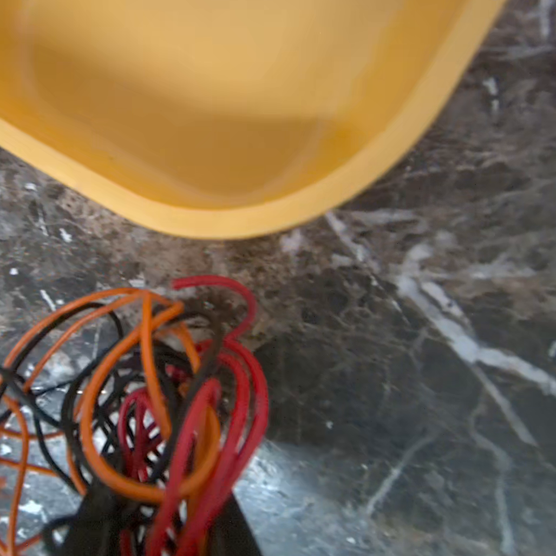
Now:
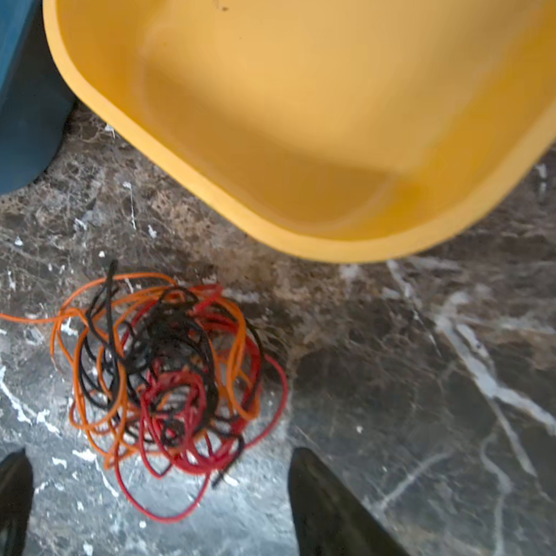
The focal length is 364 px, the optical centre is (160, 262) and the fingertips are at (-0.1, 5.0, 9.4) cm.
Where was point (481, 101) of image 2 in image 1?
[407, 17]
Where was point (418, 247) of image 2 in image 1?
[348, 194]
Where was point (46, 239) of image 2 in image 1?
out of view
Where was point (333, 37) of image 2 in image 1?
out of view
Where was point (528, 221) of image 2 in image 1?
[484, 148]
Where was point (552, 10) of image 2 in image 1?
out of view
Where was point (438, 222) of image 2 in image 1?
[363, 161]
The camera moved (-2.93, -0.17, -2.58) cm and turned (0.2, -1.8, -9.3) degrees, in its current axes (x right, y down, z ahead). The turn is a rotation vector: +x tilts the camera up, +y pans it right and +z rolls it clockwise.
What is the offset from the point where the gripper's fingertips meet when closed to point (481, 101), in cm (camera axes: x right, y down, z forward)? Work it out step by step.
Match in image 1: (407, 17)
Lens distortion: small
Without the rotation = (407, 17) rotated by (-0.2, 1.8, 9.3) degrees = (461, 58)
Parallax in y = 58 - 101 = -43 px
Pixels from centre = 58 - 262 = -204 px
Depth = (focal length * move down - pixels from centre * move ahead) / parallax = (364 * (-0.17) - (-204) * (-2.58)) / (-43) = (-61.88 - 526.32) / (-43) = -588.2 / (-43) = 13.7 cm
Right of the camera ≈ 12.1 cm
Down from the camera ≈ -5.7 cm
From the fingertips = (right, down, depth) - fingertips = (12.1, -5.7, 13.7) - (-0.1, 5.0, 9.4) = (12.2, -10.7, 4.3) cm
Between the fingers? no
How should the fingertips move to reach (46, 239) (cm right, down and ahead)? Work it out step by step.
Match in image 1: out of view, so can't triangulate
Estimated depth ≈ 19.9 cm
Right of the camera = (x - centre x) * depth / focal length = (46 - 160) * 19.9 / 364 = -6.2 cm
Down from the camera = (y - centre y) * depth / focal length = (239 - 262) * 19.9 / 364 = -1.3 cm
From the fingertips = (right, down, depth) - fingertips = (-6.2, -1.3, 19.9) - (-0.1, 5.0, 9.4) = (-6.1, -6.3, 10.5) cm
Between the fingers? no
